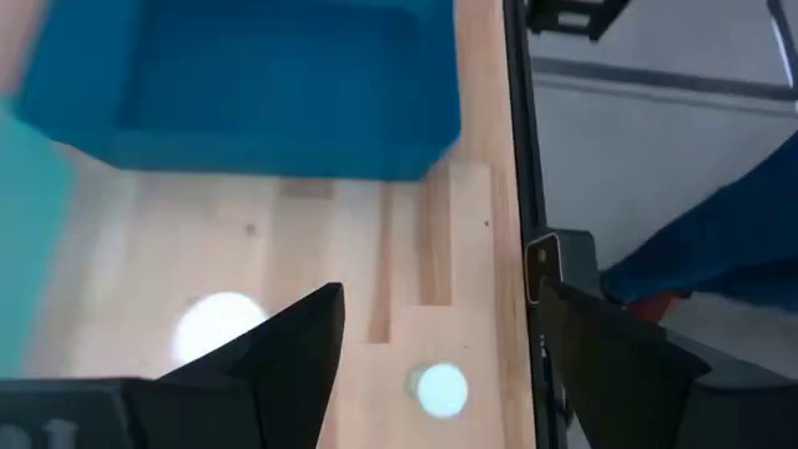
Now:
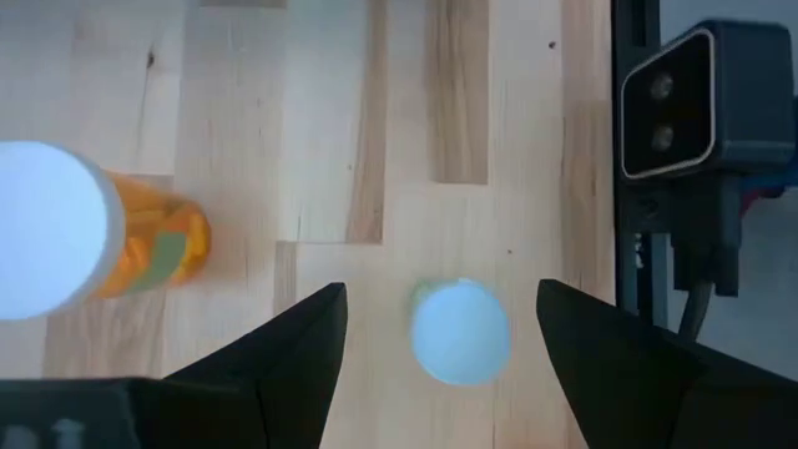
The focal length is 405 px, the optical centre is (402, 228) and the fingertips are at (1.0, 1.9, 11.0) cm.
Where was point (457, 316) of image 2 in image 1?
[440, 382]
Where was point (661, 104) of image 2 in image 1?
[542, 264]
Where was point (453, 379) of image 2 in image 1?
[441, 411]
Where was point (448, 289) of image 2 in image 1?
[431, 369]
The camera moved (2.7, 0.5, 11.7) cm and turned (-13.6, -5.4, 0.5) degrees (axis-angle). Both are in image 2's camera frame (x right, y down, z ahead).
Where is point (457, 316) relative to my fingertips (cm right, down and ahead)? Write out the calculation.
Same point in image 1: (440, 382)
Lens distortion: small
Without the rotation = (440, 382) rotated by (13.6, 5.4, -0.5) degrees = (477, 280)
Parallax in y = 280 - 316 = -36 px
Pixels from centre = 280 - 228 = 52 px
Depth = (focal length · move down - pixels from centre · move ahead) / parallax = (405 · 0.5 - 52 · 11.7) / (-36) = (202.5 - 608.4) / (-36) = -405.9 / (-36) = 11.3 cm
Right of the camera = (x - centre x) · depth / focal length = (457 - 402) · 11.3 / 405 = 1.5 cm
Down from the camera = (y - centre y) · depth / focal length = (316 - 228) · 11.3 / 405 = 2.5 cm
From the fingertips = (right, down, depth) - fingertips = (1.5, 2.5, 11.3) - (1.0, 1.9, 11.0) = (0.5, 0.6, 0.3) cm
Between the fingers? yes
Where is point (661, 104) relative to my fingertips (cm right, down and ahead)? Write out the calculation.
Same point in image 1: (542, 264)
Lens distortion: small
Without the rotation = (542, 264) rotated by (13.6, 5.4, -0.5) degrees = (588, 165)
Parallax in x = 588 - 661 = -73 px
Pixels from centre = 588 - 402 = 186 px
Depth = (focal length · move right - pixels from centre · move ahead) / parallax = (405 · 2.7 - 186 · 11.7) / (-73) = (1093.5 - 2176.2) / (-73) = -1082.7 / (-73) = 14.8 cm
Right of the camera = (x - centre x) · depth / focal length = (661 - 402) · 14.8 / 405 = 9.5 cm
Down from the camera = (y - centre y) · depth / focal length = (104 - 228) · 14.8 / 405 = -4.5 cm
From the fingertips = (right, down, depth) - fingertips = (9.5, -4.5, 14.8) - (1.0, 1.9, 11.0) = (8.5, -6.4, 3.8) cm
Between the fingers? no
